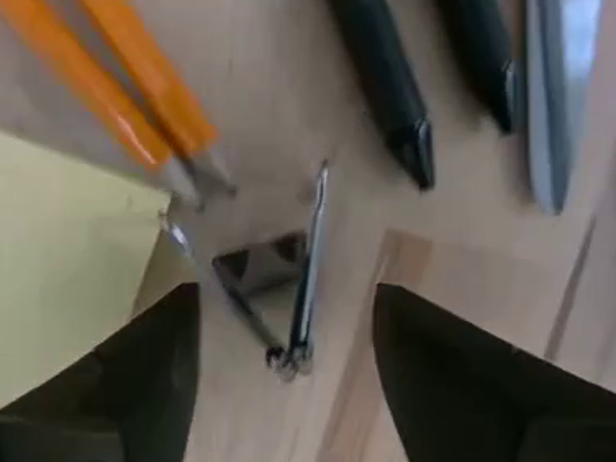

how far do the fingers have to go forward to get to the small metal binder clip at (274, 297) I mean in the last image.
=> 0.2 inches
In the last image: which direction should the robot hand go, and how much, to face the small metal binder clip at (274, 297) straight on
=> left: 0.2 inches and up: 0.0 inches
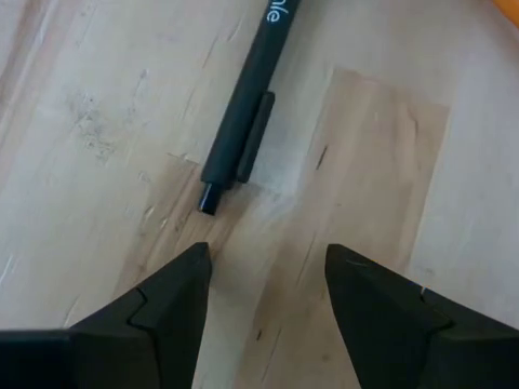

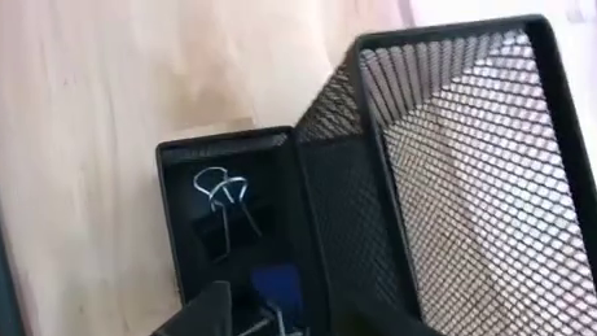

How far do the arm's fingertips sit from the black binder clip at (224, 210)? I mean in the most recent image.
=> 3.3 inches
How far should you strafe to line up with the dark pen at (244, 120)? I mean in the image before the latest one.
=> left: 0.3 inches
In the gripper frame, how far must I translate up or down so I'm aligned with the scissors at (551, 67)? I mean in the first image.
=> up: 1.9 inches
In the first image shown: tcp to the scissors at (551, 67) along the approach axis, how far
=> 0.6 inches
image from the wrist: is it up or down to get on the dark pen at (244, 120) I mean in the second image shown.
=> up
